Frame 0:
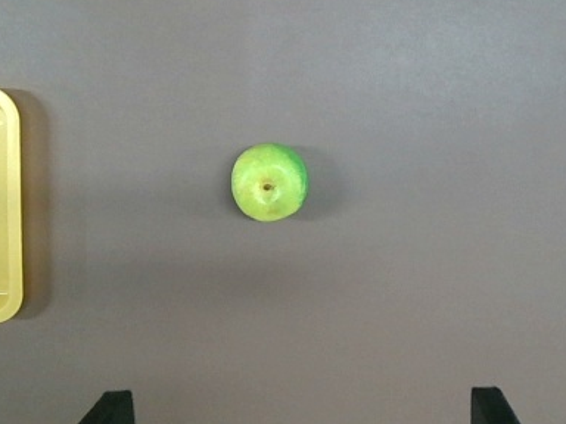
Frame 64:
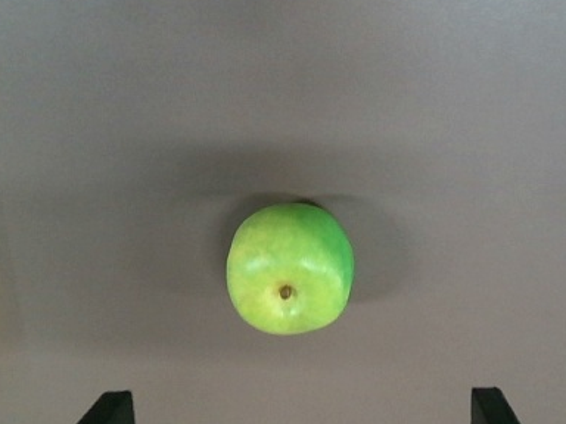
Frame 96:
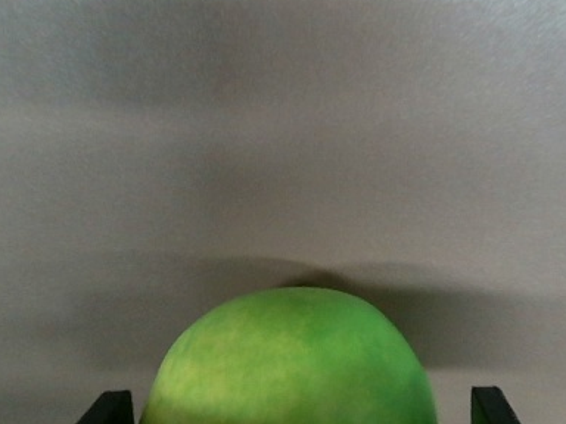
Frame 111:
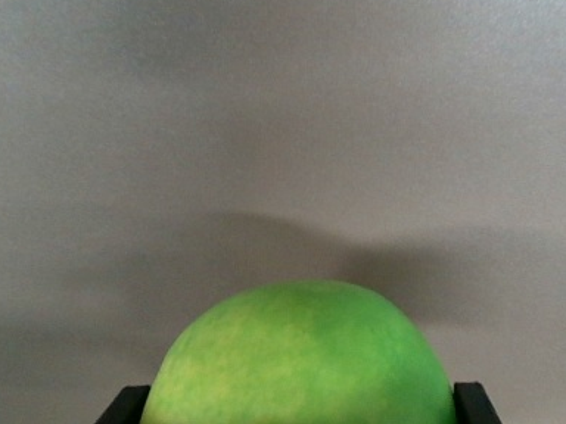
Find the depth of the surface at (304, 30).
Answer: 17.3 cm.
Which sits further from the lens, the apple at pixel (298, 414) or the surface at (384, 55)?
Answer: The surface at (384, 55).
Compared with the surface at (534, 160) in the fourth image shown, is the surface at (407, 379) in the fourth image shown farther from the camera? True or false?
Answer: False.
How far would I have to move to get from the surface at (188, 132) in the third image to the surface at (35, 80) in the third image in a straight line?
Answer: 4.6 cm.
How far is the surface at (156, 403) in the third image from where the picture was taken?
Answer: 14.0 cm.
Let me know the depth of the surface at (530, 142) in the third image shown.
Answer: 15.3 cm.
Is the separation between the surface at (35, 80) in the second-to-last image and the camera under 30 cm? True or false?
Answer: True.
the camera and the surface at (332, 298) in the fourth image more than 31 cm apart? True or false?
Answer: False.
